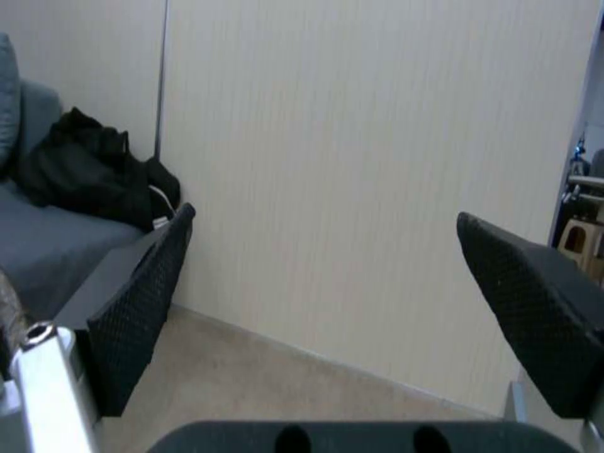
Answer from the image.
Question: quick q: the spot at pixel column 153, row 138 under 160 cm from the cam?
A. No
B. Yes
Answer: B.

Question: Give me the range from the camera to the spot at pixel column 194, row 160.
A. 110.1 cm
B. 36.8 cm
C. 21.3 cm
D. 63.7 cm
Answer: A.

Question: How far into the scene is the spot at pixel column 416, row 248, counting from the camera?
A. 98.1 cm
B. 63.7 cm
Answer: A.

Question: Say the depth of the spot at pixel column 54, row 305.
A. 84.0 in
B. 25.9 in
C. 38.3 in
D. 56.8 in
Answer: B.

